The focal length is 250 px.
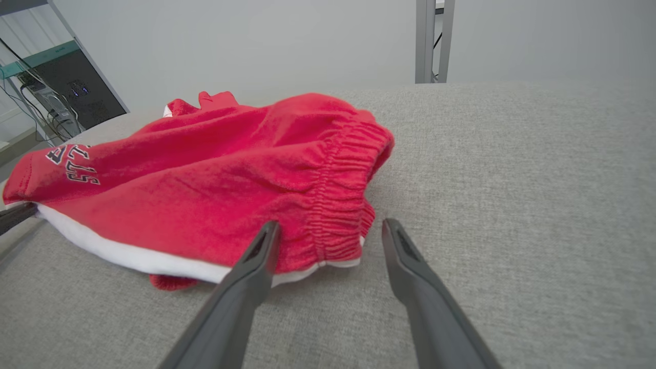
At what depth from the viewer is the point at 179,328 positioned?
0.12 m

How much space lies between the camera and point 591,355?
0.08 m

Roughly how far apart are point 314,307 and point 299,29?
0.61 meters

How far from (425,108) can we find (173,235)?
0.725 ft

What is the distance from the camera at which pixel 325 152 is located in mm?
108

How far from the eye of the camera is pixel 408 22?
0.49 meters

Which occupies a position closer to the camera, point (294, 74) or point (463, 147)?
point (463, 147)

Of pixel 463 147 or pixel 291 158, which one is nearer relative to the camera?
pixel 291 158

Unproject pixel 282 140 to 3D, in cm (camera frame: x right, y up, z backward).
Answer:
(-2.2, 3.1, -12.4)

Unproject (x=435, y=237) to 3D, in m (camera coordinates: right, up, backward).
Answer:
(0.054, -0.017, -0.125)

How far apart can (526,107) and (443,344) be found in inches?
8.91

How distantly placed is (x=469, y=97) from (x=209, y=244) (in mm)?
254

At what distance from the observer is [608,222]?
0.11m

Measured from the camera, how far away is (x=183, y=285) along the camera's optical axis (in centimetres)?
13.4

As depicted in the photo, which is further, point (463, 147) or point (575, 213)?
point (463, 147)

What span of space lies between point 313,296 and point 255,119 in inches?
4.28

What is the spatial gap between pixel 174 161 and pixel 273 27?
1.751ft

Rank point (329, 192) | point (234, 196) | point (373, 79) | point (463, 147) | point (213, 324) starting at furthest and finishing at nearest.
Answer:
point (373, 79)
point (463, 147)
point (234, 196)
point (329, 192)
point (213, 324)

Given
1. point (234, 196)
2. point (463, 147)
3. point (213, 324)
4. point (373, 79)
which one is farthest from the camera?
point (373, 79)

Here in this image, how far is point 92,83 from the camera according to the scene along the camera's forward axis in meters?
1.24

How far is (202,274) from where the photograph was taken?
0.12m

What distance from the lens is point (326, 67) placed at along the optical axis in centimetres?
58.8

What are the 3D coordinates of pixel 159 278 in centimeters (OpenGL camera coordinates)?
(-9.0, -4.0, -13.4)
